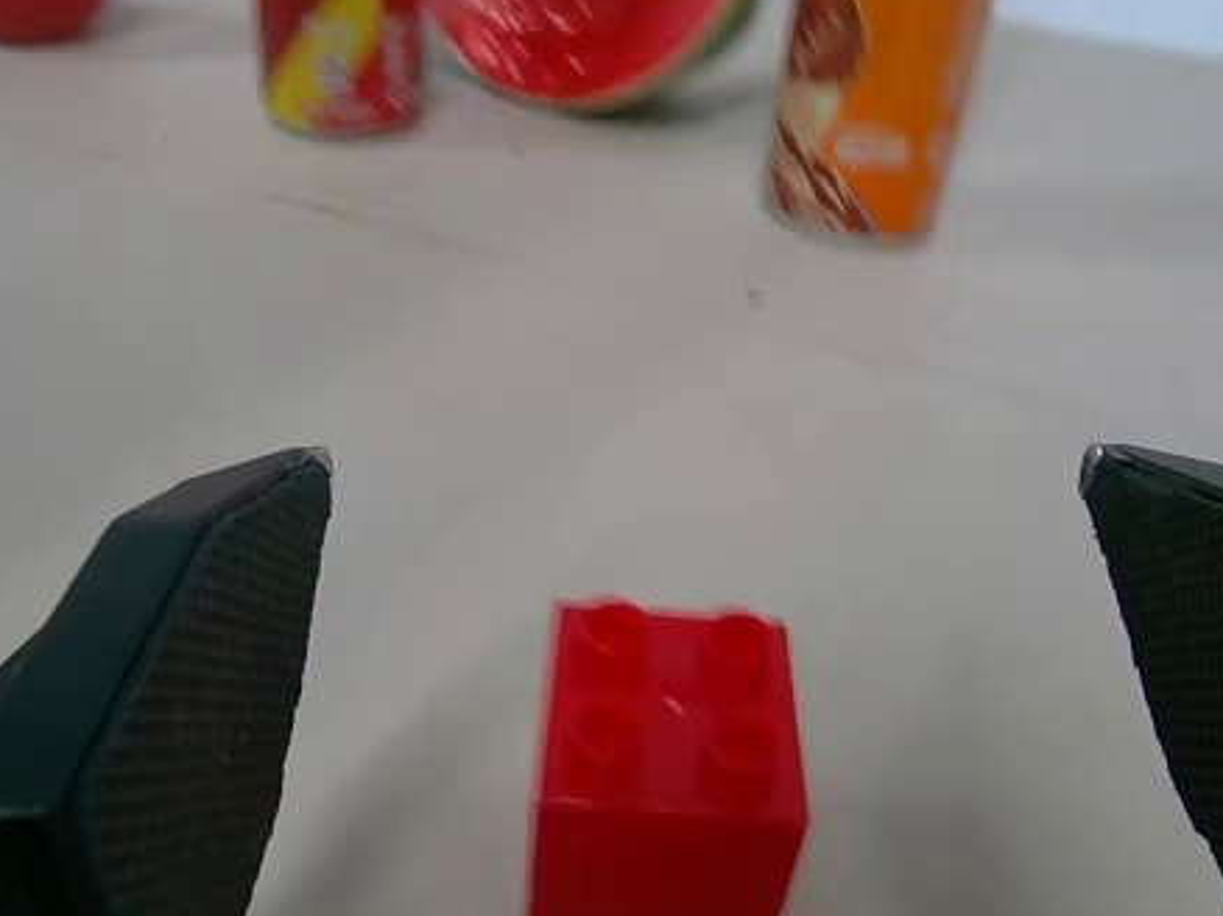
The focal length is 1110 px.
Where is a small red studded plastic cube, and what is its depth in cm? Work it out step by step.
Location: (665, 791)
Opposite edges: (541, 786), (805, 809)
Size in pixels = √((805 − 541)² + (809 − 786)²) = 265 px
Real size ≈ 2.8 cm
Distance = focal length × real size / size in pixels = 1110 × 2.8 / 265 = 11.7 cm
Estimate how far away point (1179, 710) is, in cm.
8.7
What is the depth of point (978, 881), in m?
0.132
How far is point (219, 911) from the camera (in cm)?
7.4
